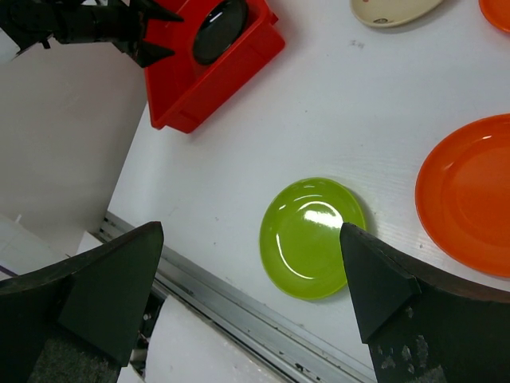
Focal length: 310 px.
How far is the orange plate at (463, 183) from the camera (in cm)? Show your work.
Physical span: about 13.2 cm
Edges: (462, 128), (462, 262)
Apparent span = 262 - 128 = 134 px
Distance = focal length * physical span / apparent span = 310 * 13.2 / 134 = 30.5 cm
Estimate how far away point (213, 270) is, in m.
0.494
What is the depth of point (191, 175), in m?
0.595
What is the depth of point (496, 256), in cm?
27.6
